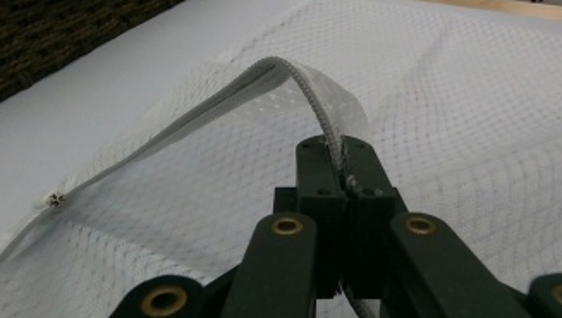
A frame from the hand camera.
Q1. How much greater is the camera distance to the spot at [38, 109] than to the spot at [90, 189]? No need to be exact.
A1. 62 mm

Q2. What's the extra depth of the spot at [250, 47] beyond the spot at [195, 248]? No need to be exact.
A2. 127 mm

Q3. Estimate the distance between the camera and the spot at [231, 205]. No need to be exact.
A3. 183 mm

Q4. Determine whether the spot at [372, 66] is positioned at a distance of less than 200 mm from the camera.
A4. no

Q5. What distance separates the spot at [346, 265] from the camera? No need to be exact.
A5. 85 mm

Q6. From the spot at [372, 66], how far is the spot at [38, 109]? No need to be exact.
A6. 230 mm

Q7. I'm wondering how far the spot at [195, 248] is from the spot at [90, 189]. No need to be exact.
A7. 75 mm

